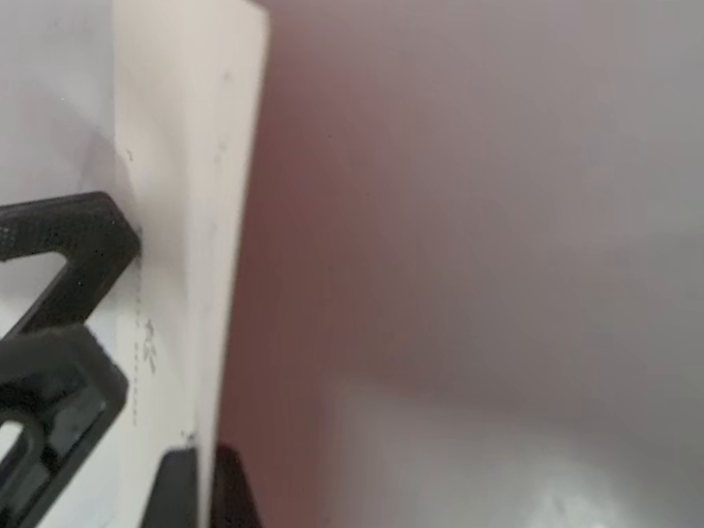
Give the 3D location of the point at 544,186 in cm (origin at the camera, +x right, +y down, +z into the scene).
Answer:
(2.2, -1.0, 9.1)

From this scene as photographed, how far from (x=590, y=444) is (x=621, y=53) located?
45 mm

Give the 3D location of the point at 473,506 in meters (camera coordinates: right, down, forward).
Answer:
(0.015, 0.030, 0.114)

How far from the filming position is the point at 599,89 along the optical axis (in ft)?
0.272

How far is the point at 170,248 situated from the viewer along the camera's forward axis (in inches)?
5.29

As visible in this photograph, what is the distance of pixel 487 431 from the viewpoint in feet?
0.355

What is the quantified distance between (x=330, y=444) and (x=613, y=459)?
0.045 meters

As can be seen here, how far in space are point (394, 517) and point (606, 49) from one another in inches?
2.98

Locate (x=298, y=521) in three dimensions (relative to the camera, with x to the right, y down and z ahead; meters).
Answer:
(-0.011, 0.042, 0.138)

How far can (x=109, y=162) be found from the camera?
0.471 ft

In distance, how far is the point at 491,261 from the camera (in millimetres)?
99

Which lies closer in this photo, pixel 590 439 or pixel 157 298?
pixel 590 439

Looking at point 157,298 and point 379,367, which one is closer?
point 379,367

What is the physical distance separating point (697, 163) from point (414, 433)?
5.5 cm

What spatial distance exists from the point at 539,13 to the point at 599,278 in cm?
3.0

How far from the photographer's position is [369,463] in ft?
0.405

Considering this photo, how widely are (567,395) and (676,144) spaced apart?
0.108ft

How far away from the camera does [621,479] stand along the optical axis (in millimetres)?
99

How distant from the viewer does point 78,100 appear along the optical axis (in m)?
0.144

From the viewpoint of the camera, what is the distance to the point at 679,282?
0.087 m
